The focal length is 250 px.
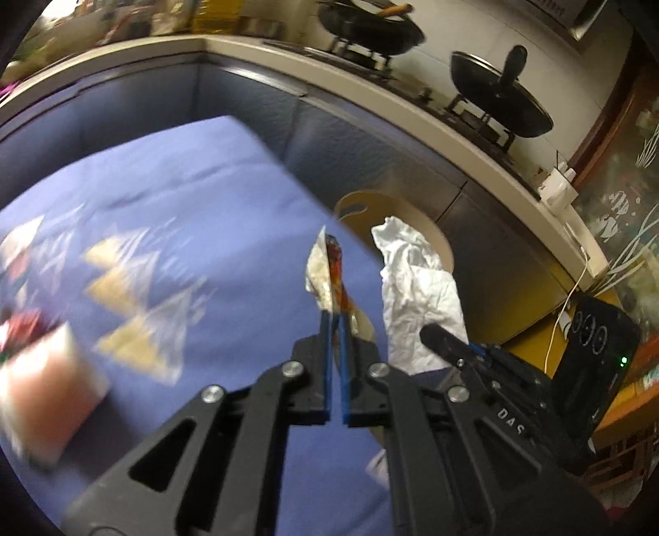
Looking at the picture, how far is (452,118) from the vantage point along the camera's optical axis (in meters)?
0.464

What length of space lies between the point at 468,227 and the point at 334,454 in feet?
1.512

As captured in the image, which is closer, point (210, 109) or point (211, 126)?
point (211, 126)

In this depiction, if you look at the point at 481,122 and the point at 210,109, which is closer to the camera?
the point at 481,122

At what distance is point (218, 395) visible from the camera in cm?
6.4

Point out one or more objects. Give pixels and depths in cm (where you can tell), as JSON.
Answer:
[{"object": "counter", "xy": [371, 95], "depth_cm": 38.8}, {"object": "snack wrapper", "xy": [330, 272], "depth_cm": 13.1}, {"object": "table", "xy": [185, 198], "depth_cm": 22.7}, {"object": "pink-and-white packet", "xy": [45, 384]}]

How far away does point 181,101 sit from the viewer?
21.20 inches

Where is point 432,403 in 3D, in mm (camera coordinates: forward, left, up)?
(67, -31, -44)

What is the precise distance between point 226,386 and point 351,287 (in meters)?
0.140

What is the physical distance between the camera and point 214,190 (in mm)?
246

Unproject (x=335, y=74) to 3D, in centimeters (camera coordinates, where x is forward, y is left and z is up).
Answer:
(38.7, -0.4, 35.5)

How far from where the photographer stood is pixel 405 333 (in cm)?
18.4

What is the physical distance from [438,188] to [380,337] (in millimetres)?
350

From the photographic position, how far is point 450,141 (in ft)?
1.220

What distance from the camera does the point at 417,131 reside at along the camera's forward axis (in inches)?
15.40

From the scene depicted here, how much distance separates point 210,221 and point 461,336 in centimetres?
23.9

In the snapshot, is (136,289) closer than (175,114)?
Yes

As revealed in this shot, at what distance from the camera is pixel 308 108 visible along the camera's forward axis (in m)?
0.474
